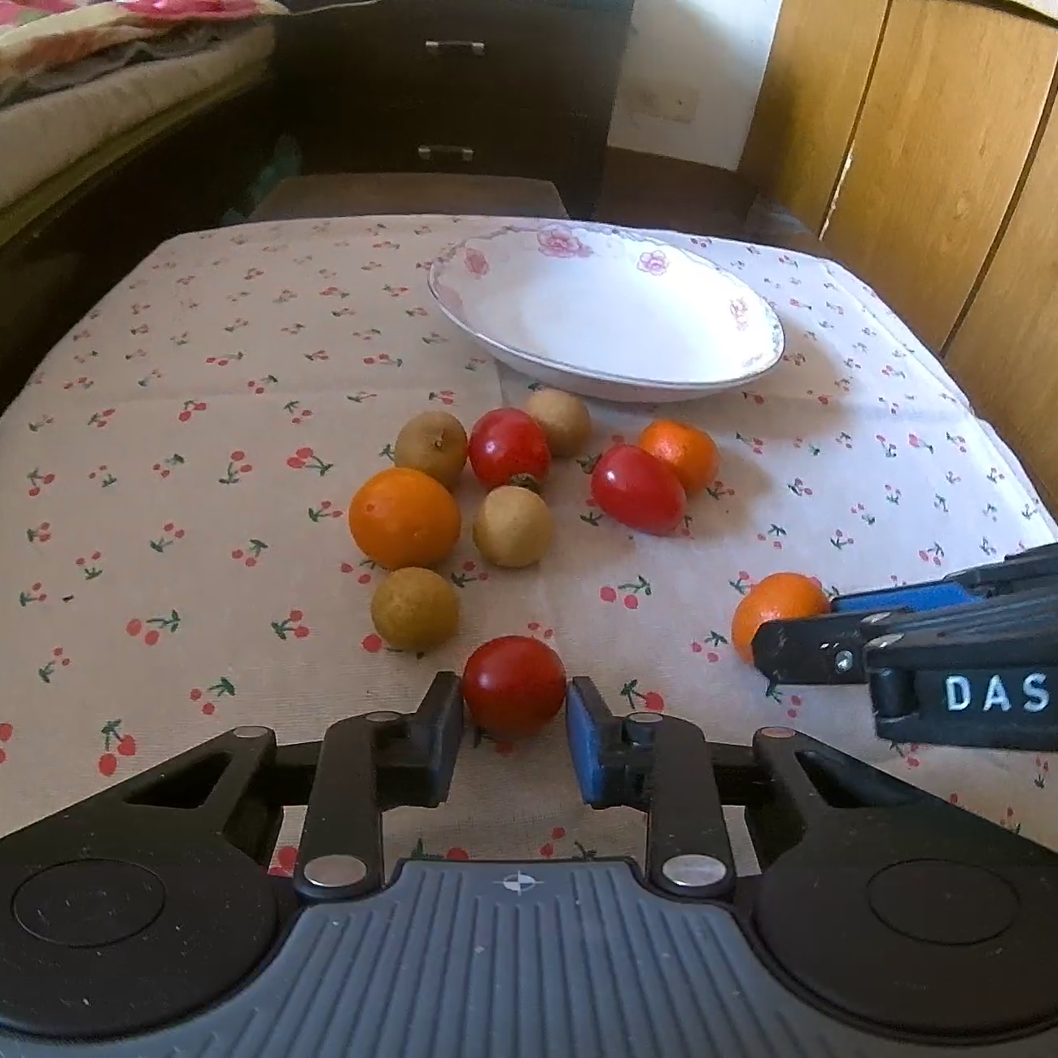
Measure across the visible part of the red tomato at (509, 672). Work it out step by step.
Physical size ≈ 2.6 cm
Edges: (498, 637), (531, 735)
Size in the image = √((531 − 498)² + (735 − 637)²) = 103 px
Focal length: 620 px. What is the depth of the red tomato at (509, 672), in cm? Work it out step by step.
Distance = focal length × physical size ÷ size in the image = 620 × 2.6 ÷ 103 = 15.7 cm
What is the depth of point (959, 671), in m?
0.08
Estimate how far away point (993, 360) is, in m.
0.62
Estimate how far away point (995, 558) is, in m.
0.24
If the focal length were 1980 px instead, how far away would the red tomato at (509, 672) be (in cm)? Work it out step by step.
Distance = focal length × physical size ÷ size in the image = 1980 × 2.6 ÷ 103 = 50.0 cm
